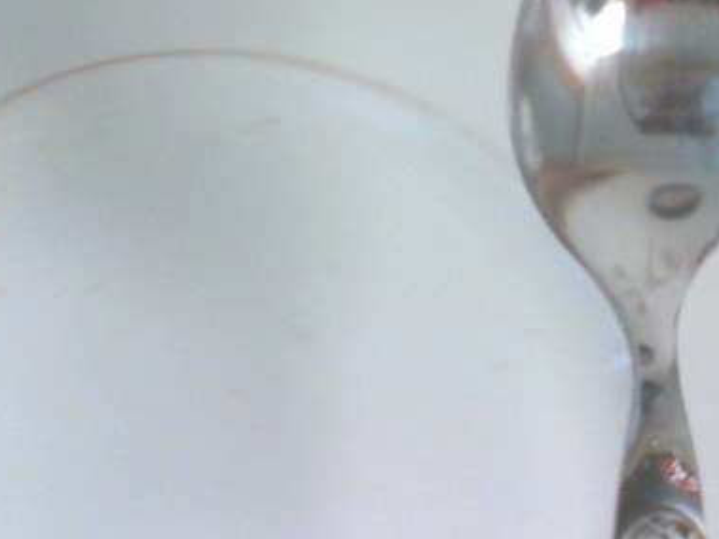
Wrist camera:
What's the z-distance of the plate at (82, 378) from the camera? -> ~23.2 cm
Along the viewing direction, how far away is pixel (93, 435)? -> ~23.3 cm
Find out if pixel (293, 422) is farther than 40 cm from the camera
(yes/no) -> No
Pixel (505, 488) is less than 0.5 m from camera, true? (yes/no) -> Yes
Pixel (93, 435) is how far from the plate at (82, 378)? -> ~1.1 cm
